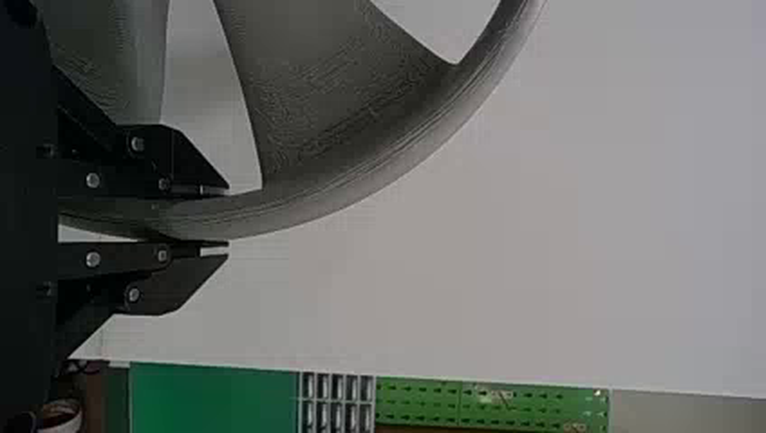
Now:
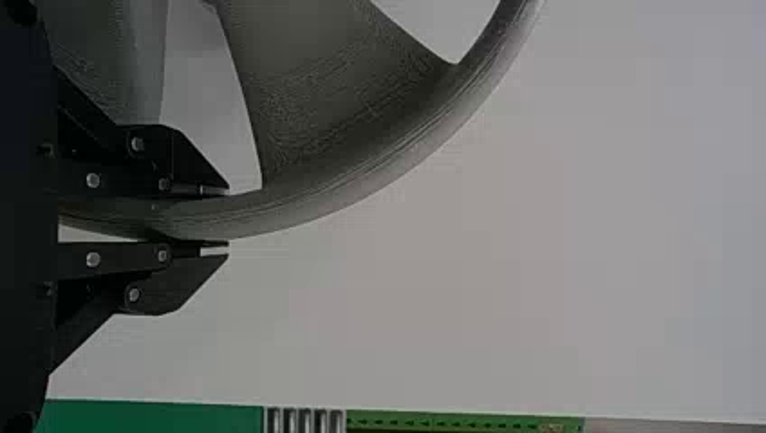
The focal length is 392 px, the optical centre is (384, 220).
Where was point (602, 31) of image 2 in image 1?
[585, 66]
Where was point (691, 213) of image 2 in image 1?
[667, 216]
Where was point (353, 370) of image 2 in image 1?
[382, 345]
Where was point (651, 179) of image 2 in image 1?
[631, 187]
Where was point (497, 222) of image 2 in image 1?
[500, 224]
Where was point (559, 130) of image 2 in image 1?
[550, 148]
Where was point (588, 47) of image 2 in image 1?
[573, 80]
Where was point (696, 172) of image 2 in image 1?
[670, 180]
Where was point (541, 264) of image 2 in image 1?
[537, 258]
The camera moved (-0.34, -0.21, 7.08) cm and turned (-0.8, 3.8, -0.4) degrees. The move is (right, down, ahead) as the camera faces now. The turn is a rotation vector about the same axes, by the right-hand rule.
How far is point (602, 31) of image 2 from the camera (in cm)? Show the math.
Match in image 1: (585, 66)
Lens distortion: small
Without the rotation = (585, 66) rotated by (0.8, -3.8, 0.4) degrees = (555, 66)
Shift in x = 555 - 602 = -47 px
Pixels from centre = 555 - 384 = 171 px
Depth = (focal length × move right - pixels from centre × move ahead) / shift = (392 × (-0.34) - 171 × 7.08) / (-47) = (-133.28 - 1210.68) / (-47) = -1343.96 / (-47) = 28.6 cm
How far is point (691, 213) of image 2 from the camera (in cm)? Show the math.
Match in image 1: (667, 216)
Lens distortion: small
Without the rotation = (667, 216) rotated by (0.8, -3.8, 0.4) degrees = (629, 213)
Shift in x = 629 - 691 = -62 px
Pixels from centre = 629 - 384 = 245 px
Depth = (focal length × move right - pixels from centre × move ahead) / shift = (392 × (-0.34) - 245 × 7.08) / (-62) = (-133.28 - 1734.6) / (-62) = -1867.88 / (-62) = 30.1 cm
